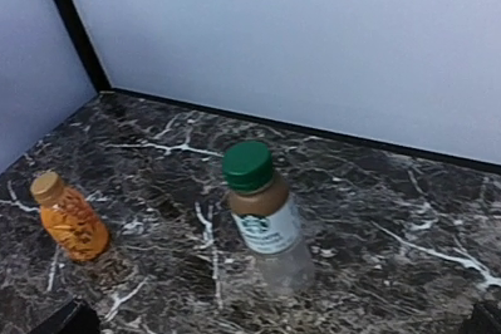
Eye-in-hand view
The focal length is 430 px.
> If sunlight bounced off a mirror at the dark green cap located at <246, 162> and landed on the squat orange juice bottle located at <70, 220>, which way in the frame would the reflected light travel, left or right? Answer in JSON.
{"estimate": "left"}
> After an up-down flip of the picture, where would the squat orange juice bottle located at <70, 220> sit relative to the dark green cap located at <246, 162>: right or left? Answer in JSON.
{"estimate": "left"}
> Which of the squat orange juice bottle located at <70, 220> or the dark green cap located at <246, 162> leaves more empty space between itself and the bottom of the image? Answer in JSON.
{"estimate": "the dark green cap"}
